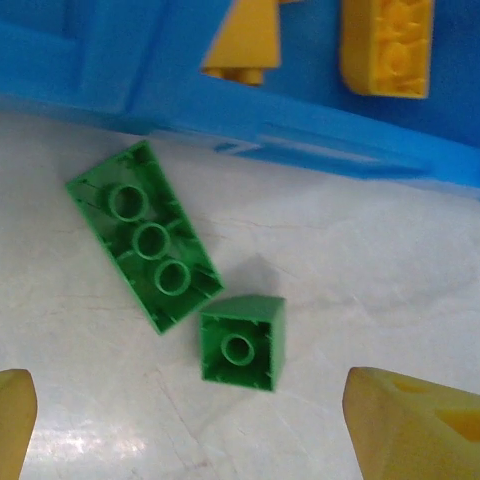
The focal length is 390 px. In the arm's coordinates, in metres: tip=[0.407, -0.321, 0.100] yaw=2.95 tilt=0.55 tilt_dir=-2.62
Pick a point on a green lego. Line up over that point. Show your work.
Green lego: at (125, 197)
Going straight down, the gripper lands at: (111, 311)
Offset right in the picture: about 0.002 m
Offset up in the picture: about 0.046 m
Picture right, in the arm's axes = (cos(yaw), sin(yaw)) = (cos(2.95), sin(2.95)) = (-0.982, 0.190)
Picture up, in the arm's axes = (-sin(yaw), cos(yaw)) = (-0.190, -0.982)
Move = offset right * picture right + offset up * picture up = 0.002 * (-0.982, 0.190) + 0.046 * (-0.190, -0.982) = (-0.011, -0.045) m
Goal = tip + move = (0.407, -0.321) + (-0.011, -0.045) = (0.396, -0.366) m
Distance to move = sqrt((-0.011)^2 + (-0.045)^2) = 0.046 m
Already lined up (within 0.02 m)? 0.046 >= 0.02, so no
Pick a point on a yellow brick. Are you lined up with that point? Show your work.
Yellow brick: at (385, 49)
Going straight down, the gripper lands at: (111, 311)
Offset right in the picture: about 0.112 m
Offset up in the picture: about 0.108 m
Picture right, in the arm's axes = (cos(yaw), sin(yaw)) = (cos(2.95), sin(2.95)) = (-0.982, 0.190)
Picture up, in the arm's axes = (-sin(yaw), cos(yaw)) = (-0.190, -0.982)
Move = offset right * picture right + offset up * picture up = 0.112 * (-0.982, 0.190) + 0.108 * (-0.190, -0.982) = (-0.131, -0.085) m
Goal = tip + move = (0.407, -0.321) + (-0.131, -0.085) = (0.276, -0.406) m
Distance to move = sqrt((-0.131)^2 + (-0.085)^2) = 0.156 m
Lined up (within 0.02 m)? 0.156 >= 0.02, so no
